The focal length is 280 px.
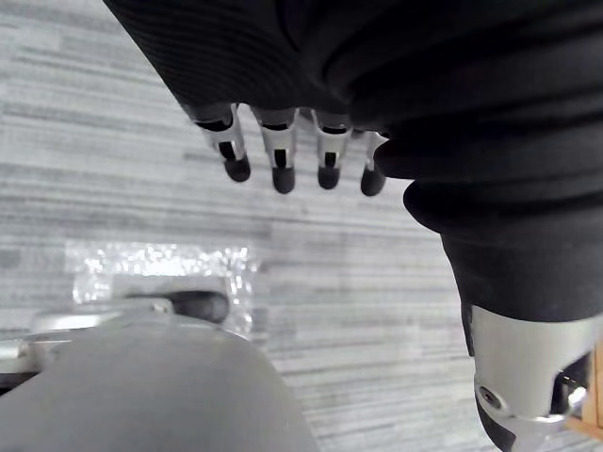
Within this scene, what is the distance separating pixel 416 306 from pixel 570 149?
0.694 m

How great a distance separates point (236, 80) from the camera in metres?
0.080

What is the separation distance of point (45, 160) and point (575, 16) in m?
0.686

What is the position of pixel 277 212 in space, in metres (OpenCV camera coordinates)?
(-0.069, -0.049, 0.598)

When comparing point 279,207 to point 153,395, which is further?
point 279,207

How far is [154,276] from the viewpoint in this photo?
0.525 meters

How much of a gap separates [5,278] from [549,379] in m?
0.692

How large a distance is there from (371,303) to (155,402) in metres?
0.605

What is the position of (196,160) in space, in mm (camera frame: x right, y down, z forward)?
(-224, -148, 562)

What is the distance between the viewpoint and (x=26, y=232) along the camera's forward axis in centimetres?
48.2

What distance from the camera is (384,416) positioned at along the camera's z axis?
635 mm

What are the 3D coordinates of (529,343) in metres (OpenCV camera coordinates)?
(0.049, 0.024, 0.064)

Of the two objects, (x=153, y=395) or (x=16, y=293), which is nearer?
(x=153, y=395)

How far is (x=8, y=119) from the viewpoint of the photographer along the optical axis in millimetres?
485

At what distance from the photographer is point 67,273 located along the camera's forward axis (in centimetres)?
49.3

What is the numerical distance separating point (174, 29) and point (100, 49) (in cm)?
67.0

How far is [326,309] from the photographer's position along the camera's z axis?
2.008 feet

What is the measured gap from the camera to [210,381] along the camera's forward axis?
88mm

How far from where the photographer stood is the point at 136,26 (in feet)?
0.206

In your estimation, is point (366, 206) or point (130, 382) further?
point (366, 206)

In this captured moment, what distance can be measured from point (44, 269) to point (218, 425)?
1.954 feet
